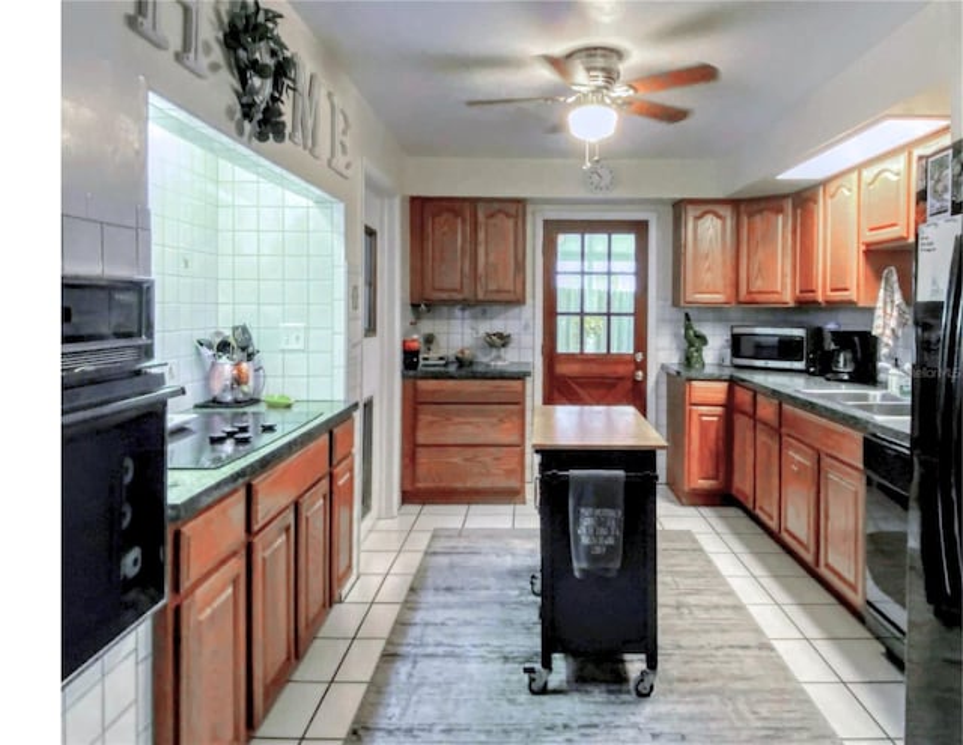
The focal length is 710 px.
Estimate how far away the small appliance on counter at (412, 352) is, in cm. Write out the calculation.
Endpoints: (411, 336), (411, 370)
Real size ≈ 24.6 cm
Apparent size = 370 - 336 = 34 px
Distance = focal length * real size / apparent size = 710 * 24.6 / 34 = 513.7 cm
